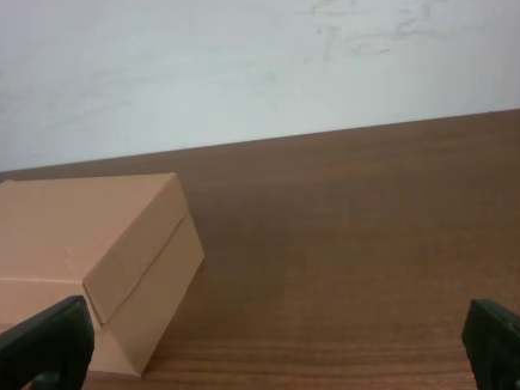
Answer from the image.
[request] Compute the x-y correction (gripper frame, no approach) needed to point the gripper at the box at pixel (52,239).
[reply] Left by 17.0 centimetres, down by 9.1 centimetres
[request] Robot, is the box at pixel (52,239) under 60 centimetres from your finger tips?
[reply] Yep
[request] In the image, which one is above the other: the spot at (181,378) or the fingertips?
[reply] The fingertips
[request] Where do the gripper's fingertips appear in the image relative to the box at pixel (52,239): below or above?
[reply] Below
